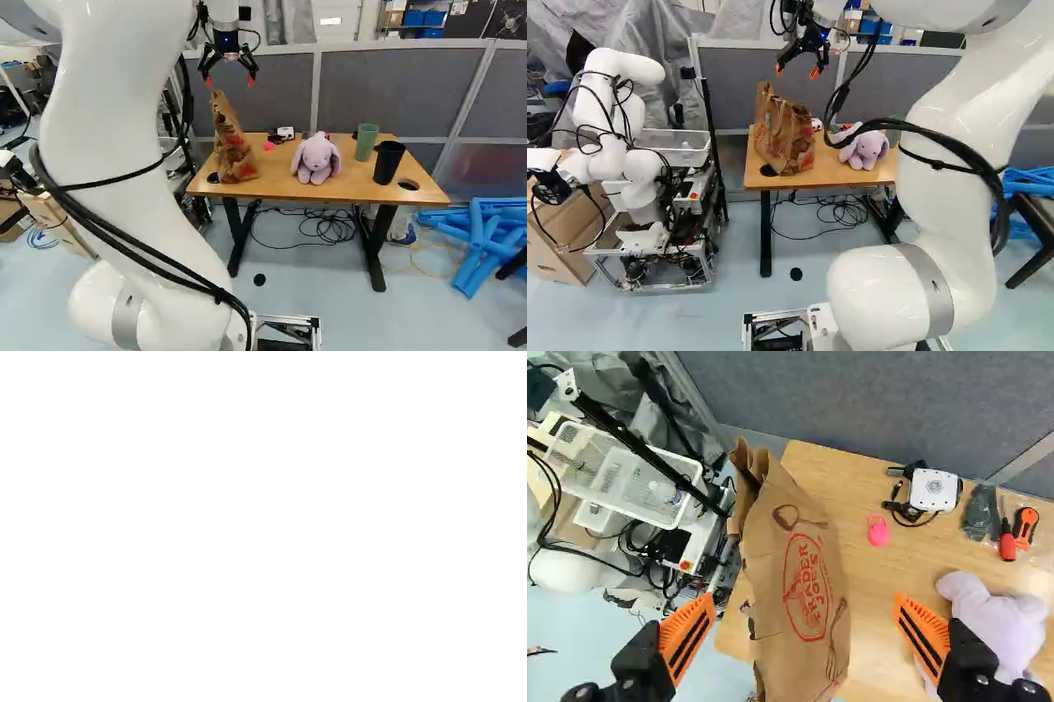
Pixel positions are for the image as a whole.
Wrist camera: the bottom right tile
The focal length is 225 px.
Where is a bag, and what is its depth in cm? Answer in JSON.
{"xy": [795, 598], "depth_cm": 35.1}
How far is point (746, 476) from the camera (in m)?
0.288
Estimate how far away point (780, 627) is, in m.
0.295
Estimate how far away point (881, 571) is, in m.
0.561
